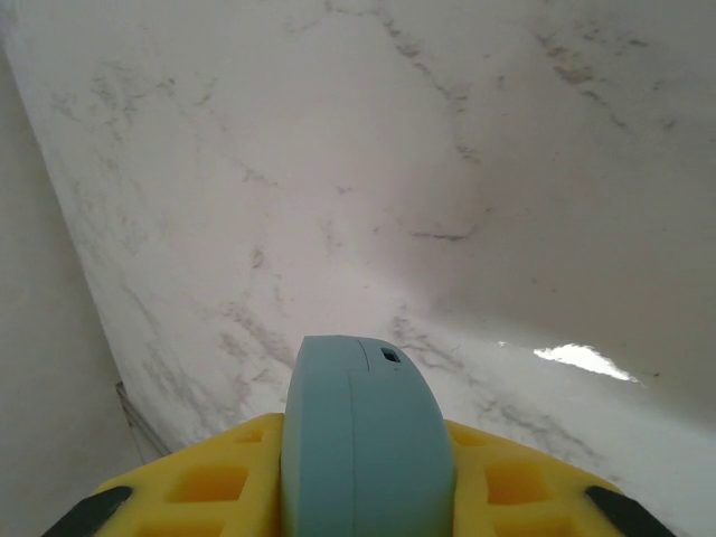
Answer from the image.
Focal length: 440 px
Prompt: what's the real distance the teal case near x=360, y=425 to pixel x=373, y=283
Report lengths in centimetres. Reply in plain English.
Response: I'd say 7.9 centimeters.

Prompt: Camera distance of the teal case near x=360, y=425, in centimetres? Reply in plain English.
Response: 6.7 centimeters from the camera.

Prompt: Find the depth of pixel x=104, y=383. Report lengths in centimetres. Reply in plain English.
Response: 65.1 centimeters, roughly.

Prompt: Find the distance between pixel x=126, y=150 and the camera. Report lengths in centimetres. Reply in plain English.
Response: The camera is 28.2 centimeters from pixel x=126, y=150.

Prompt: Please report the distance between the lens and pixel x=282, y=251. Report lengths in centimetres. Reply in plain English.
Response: Maybe 17.9 centimeters.

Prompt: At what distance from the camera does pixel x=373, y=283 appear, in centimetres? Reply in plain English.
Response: 14.4 centimeters.

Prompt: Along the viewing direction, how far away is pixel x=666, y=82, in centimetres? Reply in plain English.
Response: About 7.2 centimeters.

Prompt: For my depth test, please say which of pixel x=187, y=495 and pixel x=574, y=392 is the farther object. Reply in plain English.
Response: It's pixel x=574, y=392.

